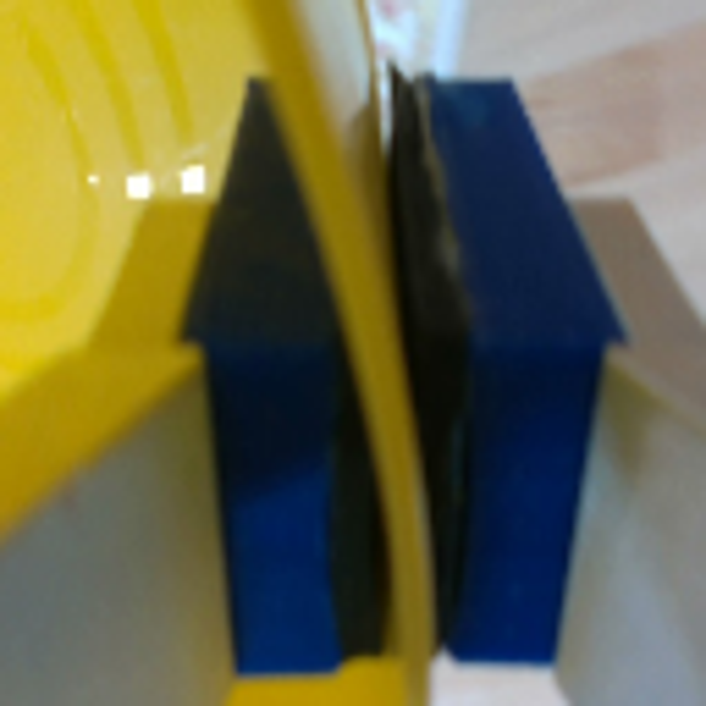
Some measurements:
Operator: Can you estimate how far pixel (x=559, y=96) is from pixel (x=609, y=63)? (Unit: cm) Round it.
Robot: The distance is about 2 centimeters.
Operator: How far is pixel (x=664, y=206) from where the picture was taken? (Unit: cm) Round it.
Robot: Around 28 centimeters.
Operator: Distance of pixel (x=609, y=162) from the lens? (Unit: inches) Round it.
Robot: The depth is 11 inches.
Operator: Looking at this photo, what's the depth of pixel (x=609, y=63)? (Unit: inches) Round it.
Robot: Roughly 10 inches from the viewpoint.
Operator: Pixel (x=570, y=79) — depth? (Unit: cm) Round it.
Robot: 25 centimeters.
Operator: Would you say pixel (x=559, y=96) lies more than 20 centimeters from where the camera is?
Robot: yes
